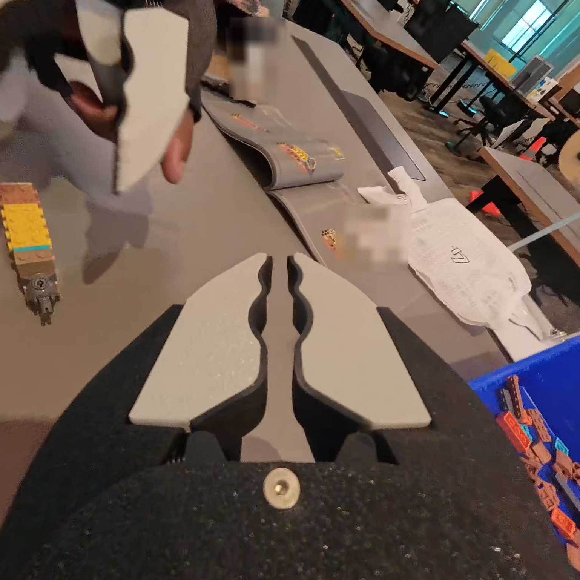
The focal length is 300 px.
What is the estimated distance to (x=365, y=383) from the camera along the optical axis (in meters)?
0.07

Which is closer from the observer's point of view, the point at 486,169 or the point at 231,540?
the point at 231,540

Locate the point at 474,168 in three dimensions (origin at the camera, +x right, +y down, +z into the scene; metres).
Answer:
(2.266, -1.513, 3.748)

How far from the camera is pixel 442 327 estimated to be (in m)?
0.36

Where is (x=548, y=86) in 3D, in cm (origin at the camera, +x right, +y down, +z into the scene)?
(279.4, -220.9, 328.9)

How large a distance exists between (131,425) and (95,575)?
0.02 m

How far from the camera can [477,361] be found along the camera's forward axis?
14.21 inches

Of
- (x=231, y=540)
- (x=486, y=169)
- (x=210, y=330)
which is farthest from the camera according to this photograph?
(x=486, y=169)

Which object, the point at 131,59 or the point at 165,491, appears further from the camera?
the point at 131,59

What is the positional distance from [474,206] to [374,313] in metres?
2.19

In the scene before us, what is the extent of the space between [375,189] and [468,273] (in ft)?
0.57

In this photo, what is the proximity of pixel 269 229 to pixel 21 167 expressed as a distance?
8.13 inches

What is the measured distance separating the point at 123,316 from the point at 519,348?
466mm

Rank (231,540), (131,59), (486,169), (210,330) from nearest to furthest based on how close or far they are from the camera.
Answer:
(231,540), (210,330), (131,59), (486,169)

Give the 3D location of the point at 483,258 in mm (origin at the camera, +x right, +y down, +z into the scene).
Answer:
(272, -46, 434)

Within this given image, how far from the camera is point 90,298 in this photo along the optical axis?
200 mm

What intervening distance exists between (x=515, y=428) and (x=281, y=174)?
1.138 ft

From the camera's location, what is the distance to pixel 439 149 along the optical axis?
354.2 centimetres

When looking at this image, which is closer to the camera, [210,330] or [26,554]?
[26,554]

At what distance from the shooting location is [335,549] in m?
0.04

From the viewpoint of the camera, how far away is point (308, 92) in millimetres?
541

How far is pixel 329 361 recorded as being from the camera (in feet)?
0.26

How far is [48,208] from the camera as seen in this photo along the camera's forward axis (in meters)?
0.22
